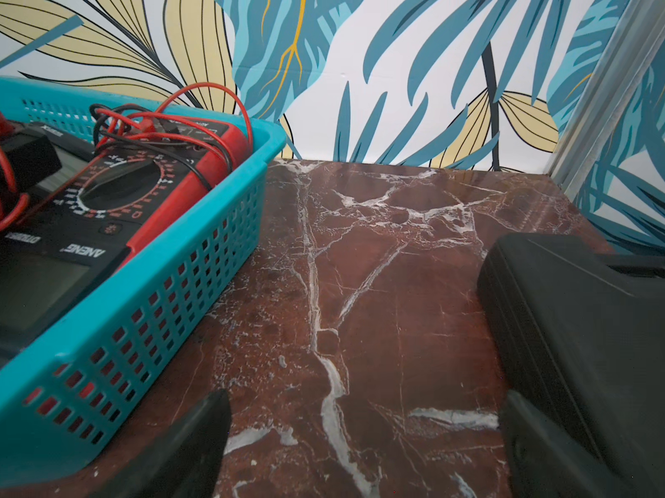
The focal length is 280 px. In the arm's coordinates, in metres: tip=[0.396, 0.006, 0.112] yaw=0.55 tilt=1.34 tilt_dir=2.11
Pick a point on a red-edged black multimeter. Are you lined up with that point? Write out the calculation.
Red-edged black multimeter: at (110, 194)
Going straight down, the gripper lands at: (350, 486)
Gap right in the picture ≈ -0.152 m
Gap up in the picture ≈ 0.106 m
Picture right, in the arm's axes = (cos(yaw), sin(yaw)) = (cos(0.55), sin(0.55)) = (0.853, 0.523)
Picture up, in the arm's axes = (-sin(yaw), cos(yaw)) = (-0.523, 0.853)
Move = gap right · picture right + gap up · picture up = -0.152 · (0.853, 0.523) + 0.106 · (-0.523, 0.853) = (-0.185, 0.011) m
Target = tip + move = (0.396, 0.006) + (-0.185, 0.011) = (0.211, 0.017) m
Distance to move = √((-0.185)² + 0.011²) = 0.185 m
Lined up (within 0.02 m)? 0.185 ≥ 0.02, so no
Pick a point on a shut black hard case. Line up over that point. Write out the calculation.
Shut black hard case: at (637, 345)
Going straight down, the gripper lands at: (350, 486)
Gap right in the picture ≈ 0.157 m
Gap up in the picture ≈ 0.047 m
Picture right, in the arm's axes = (cos(yaw), sin(yaw)) = (cos(0.55), sin(0.55)) = (0.853, 0.523)
Picture up, in the arm's axes = (-sin(yaw), cos(yaw)) = (-0.523, 0.853)
Move = gap right · picture right + gap up · picture up = 0.157 · (0.853, 0.523) + 0.047 · (-0.523, 0.853) = (0.109, 0.122) m
Target = tip + move = (0.396, 0.006) + (0.109, 0.122) = (0.505, 0.128) m
Distance to move = √(0.109² + 0.122²) = 0.164 m
Already lined up (within 0.02 m)? 0.164 ≥ 0.02, so no
